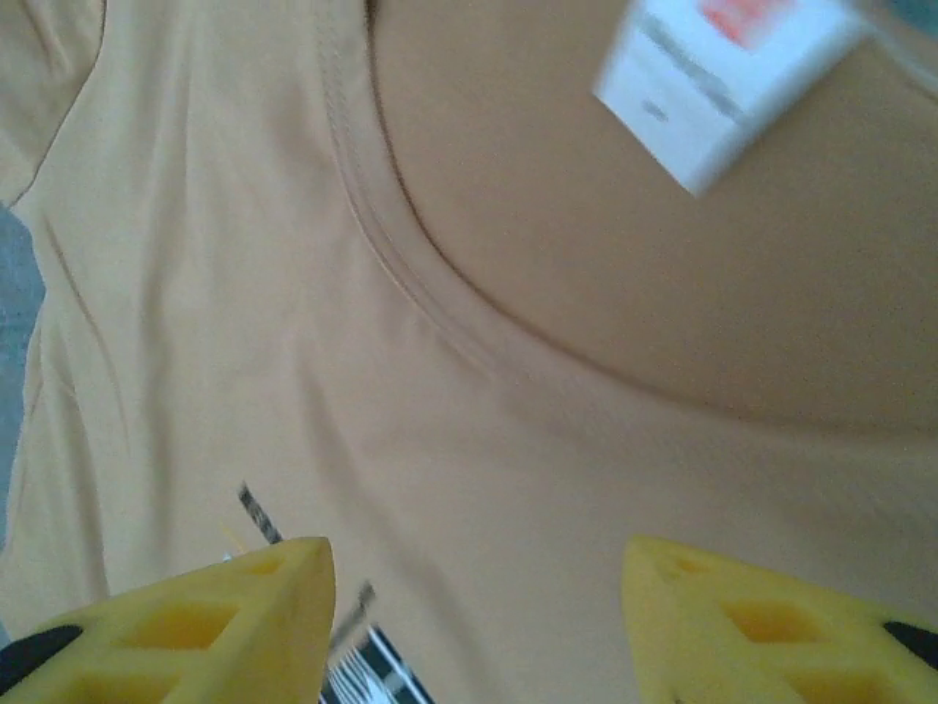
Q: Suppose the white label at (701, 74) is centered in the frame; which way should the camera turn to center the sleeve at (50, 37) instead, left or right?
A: Left
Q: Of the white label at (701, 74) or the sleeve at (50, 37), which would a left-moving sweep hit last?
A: The sleeve
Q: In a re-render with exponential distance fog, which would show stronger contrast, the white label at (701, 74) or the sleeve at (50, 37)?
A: The white label
